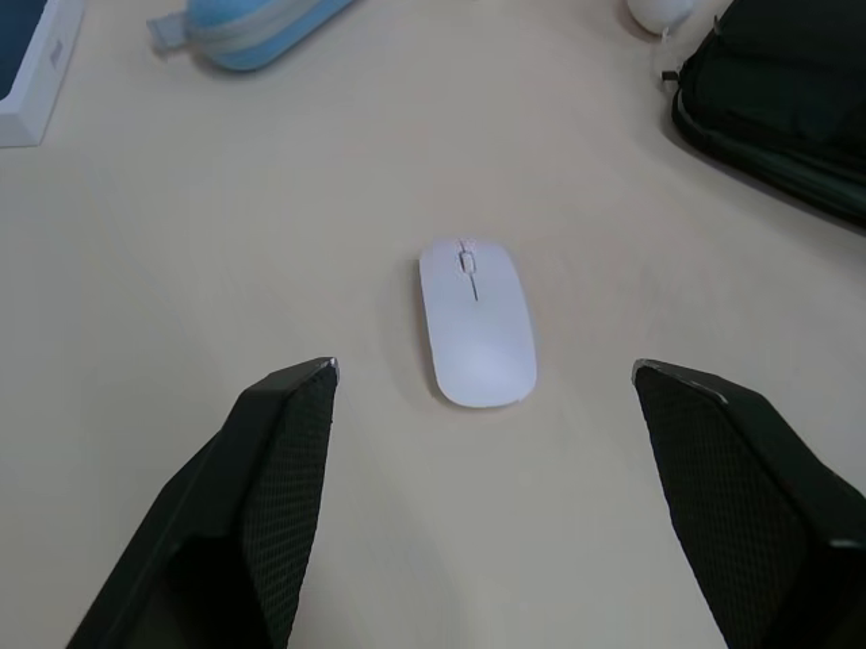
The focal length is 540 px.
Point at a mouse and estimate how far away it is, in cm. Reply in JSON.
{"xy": [474, 325], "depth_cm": 27.9}
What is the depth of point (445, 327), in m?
0.277
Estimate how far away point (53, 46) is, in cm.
40.9
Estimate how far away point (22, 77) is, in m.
0.376
